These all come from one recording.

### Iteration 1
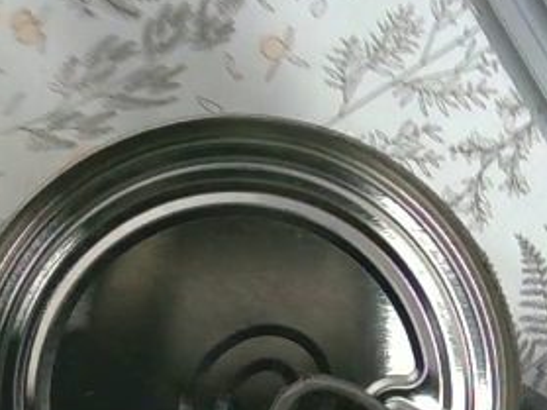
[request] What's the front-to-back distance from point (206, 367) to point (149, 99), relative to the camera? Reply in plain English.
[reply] Point (149, 99) is more remote from the camera than point (206, 367) by 0.193 m.
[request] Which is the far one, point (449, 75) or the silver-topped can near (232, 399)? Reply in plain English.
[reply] Of point (449, 75) and the silver-topped can near (232, 399), the one with the larger depth is point (449, 75).

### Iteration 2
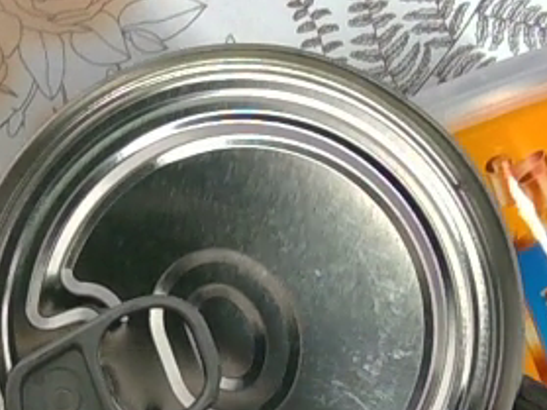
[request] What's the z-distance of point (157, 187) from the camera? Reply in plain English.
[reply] In this image, the depth of point (157, 187) is roughly 0.112 m.
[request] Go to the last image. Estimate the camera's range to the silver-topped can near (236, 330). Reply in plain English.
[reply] Relative to the camera, the silver-topped can near (236, 330) sits at a depth of 0.110 m.
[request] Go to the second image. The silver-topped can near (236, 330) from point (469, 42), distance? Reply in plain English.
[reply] The distance separating the silver-topped can near (236, 330) and point (469, 42) is roughly 0.166 m.
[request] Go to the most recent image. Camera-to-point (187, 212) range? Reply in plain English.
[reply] In camera coordinates, point (187, 212) has a depth of 0.112 m.
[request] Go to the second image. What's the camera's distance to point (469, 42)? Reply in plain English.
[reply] The photo places point (469, 42) at a depth of 0.246 m.
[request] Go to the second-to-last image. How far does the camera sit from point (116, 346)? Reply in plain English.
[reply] The distance between the lens and point (116, 346) is 0.118 m.
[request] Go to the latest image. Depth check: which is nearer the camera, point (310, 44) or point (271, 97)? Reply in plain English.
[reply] In the comparison between point (310, 44) and point (271, 97), the closer to the camera is point (271, 97).
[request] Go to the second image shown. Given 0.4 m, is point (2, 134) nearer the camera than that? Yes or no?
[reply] Yes
